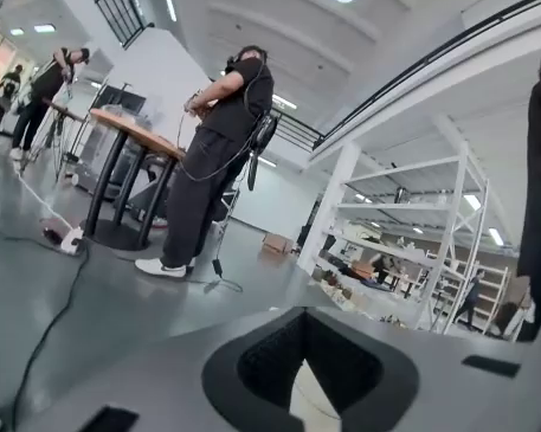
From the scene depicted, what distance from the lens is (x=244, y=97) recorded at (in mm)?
978

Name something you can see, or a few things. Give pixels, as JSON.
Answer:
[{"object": "bin", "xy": [316, 424]}]

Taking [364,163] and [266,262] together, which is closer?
[266,262]

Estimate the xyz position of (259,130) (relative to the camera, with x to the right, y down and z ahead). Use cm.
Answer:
(-7.9, -54.4, 109.0)

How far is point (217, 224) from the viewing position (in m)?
2.800

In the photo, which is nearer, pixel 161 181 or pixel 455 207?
pixel 455 207

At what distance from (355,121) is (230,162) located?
2695 mm

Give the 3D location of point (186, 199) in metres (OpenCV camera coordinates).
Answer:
(-0.481, -0.094, 0.997)

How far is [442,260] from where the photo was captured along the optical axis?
2.709 ft

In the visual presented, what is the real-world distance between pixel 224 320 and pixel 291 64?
23.865 ft

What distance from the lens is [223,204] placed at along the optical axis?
266.7cm

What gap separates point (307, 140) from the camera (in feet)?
17.612

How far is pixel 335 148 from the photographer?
3419mm

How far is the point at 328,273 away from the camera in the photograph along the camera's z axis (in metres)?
2.632

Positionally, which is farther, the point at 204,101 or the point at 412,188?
the point at 412,188

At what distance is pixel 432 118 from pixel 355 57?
4.293m

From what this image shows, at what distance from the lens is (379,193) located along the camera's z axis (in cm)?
241.1

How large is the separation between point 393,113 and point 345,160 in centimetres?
114.6
